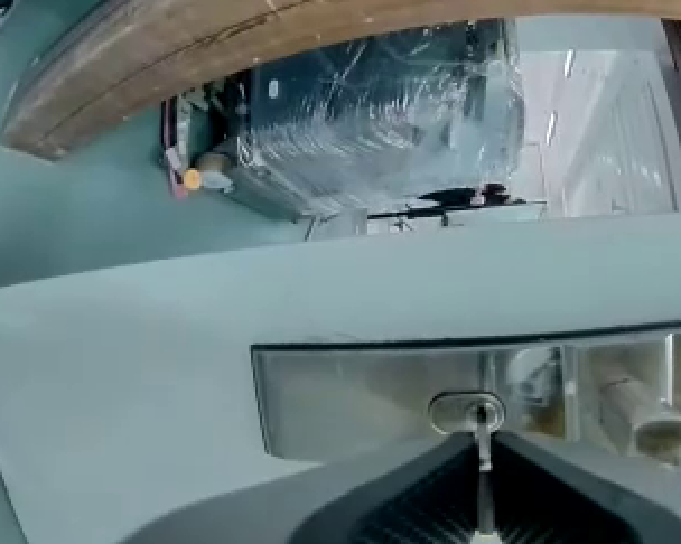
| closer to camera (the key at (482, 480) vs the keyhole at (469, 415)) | The key |
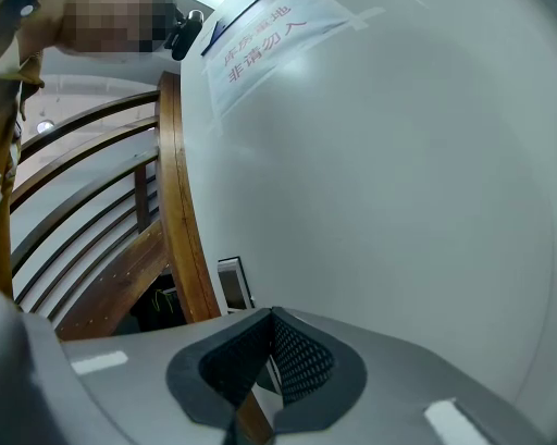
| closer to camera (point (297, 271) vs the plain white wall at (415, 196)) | The plain white wall at (415, 196) |
